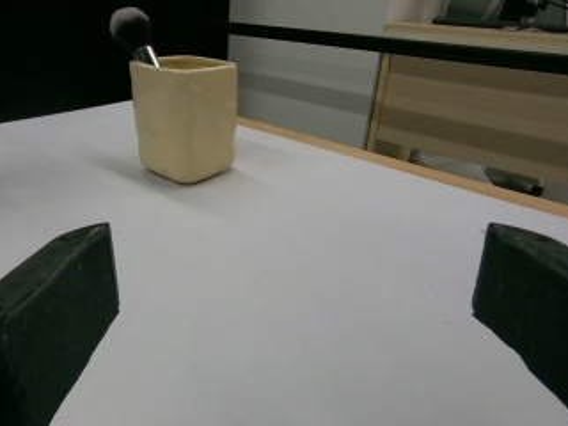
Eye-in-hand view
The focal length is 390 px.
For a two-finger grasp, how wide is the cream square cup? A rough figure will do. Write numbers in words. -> ten centimetres
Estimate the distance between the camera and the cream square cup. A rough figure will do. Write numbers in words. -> thirty-four centimetres
